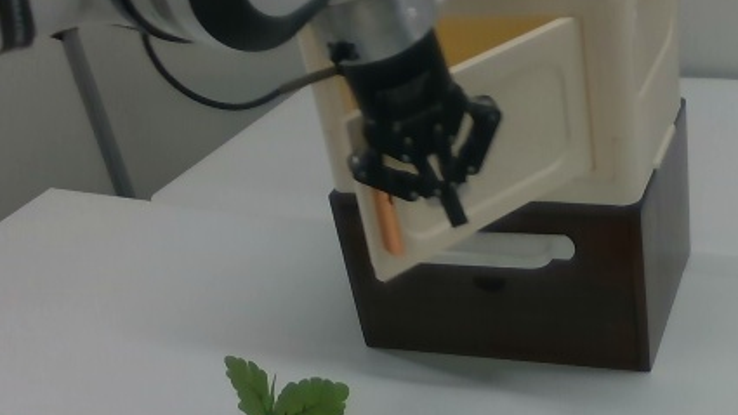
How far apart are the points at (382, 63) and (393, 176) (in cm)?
10.9
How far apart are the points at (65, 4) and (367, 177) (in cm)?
24.9
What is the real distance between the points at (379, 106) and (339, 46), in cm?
5.7
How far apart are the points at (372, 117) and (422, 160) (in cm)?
5.9
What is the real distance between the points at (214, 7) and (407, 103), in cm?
17.8
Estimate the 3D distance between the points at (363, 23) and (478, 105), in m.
0.136
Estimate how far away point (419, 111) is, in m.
0.770
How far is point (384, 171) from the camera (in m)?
0.832
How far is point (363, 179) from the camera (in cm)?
81.9
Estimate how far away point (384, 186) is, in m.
0.828
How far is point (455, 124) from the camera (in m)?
0.815
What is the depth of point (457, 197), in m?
0.856
